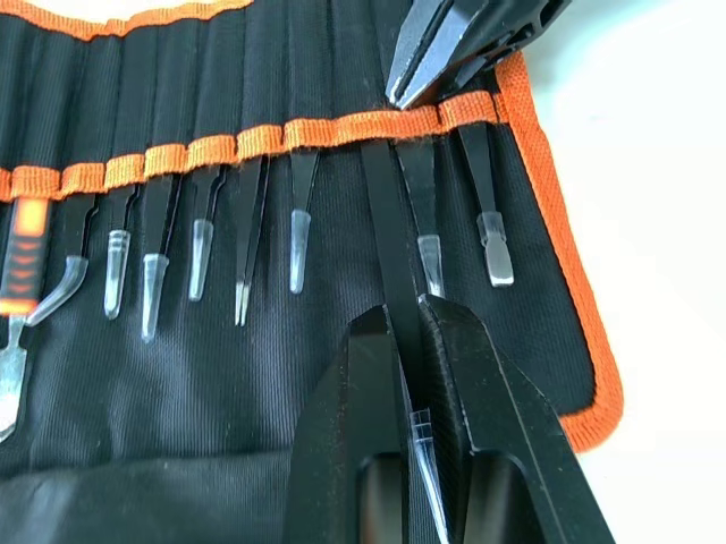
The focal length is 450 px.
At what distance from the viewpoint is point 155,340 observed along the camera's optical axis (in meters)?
0.12

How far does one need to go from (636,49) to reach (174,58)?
0.15 m

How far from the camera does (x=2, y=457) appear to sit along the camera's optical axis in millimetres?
115

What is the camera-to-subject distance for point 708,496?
0.10 metres

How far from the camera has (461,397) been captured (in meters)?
0.07

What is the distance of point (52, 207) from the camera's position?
0.14m

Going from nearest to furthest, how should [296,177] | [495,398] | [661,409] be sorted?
[495,398]
[661,409]
[296,177]

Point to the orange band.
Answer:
(244, 143)

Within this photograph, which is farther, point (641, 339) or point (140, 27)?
point (140, 27)

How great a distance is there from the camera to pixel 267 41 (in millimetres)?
145

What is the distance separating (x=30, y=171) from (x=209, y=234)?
0.211 feet

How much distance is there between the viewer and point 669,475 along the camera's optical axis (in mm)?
98

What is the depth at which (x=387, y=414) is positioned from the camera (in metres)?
0.06

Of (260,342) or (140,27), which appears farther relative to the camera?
(140,27)

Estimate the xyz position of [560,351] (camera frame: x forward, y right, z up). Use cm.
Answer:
(10.7, 4.8, -2.0)

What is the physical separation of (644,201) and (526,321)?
49 millimetres

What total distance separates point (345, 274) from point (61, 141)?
106 millimetres

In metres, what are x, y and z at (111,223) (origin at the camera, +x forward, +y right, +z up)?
(0.135, -0.077, 0.014)
